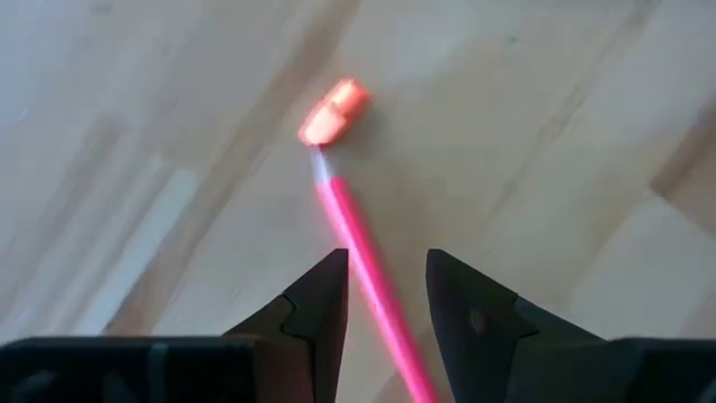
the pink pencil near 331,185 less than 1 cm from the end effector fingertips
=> No
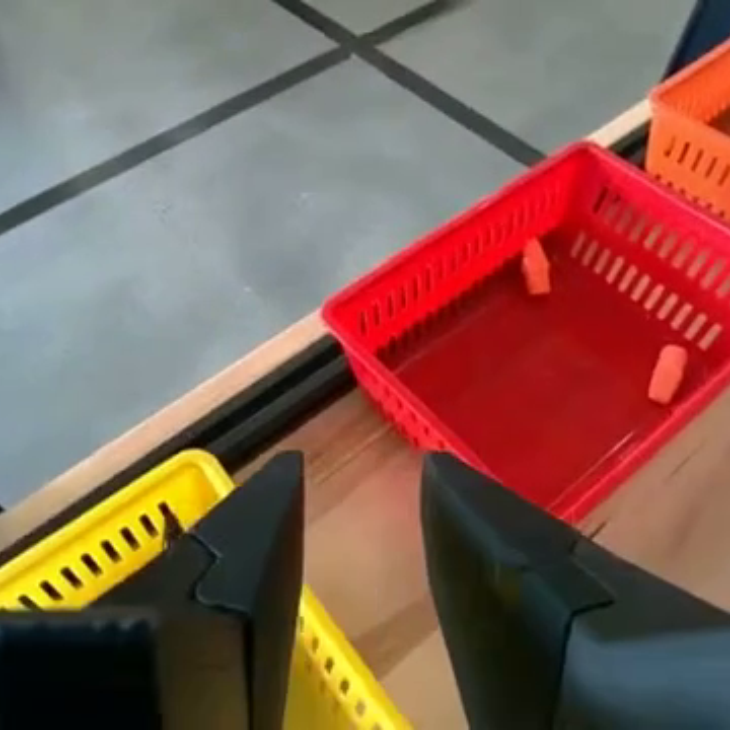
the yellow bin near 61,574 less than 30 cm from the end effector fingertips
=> Yes
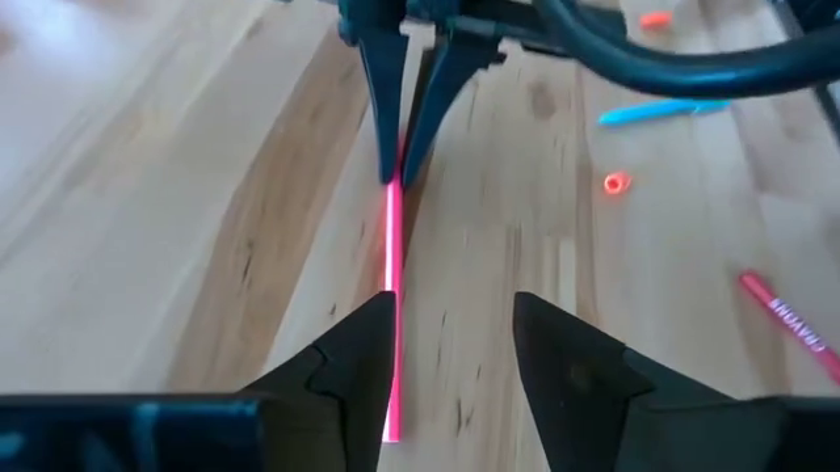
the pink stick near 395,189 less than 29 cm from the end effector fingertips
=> Yes
